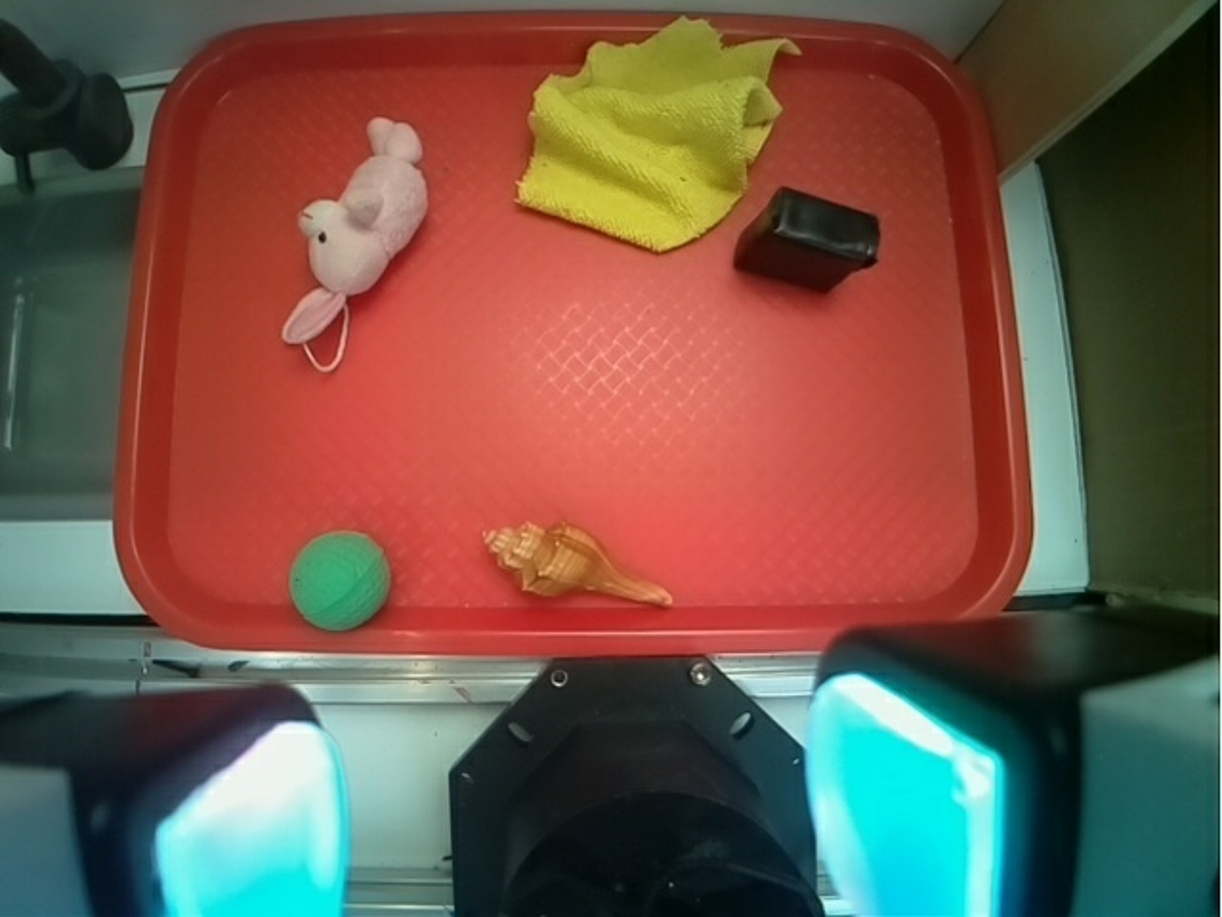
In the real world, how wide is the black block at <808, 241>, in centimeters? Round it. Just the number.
6
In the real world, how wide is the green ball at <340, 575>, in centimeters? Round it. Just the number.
4
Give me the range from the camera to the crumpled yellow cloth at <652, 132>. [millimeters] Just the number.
288
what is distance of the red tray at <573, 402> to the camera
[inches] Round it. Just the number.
11
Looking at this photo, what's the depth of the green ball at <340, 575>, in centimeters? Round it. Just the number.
25
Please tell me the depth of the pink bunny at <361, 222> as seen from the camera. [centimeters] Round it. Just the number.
26
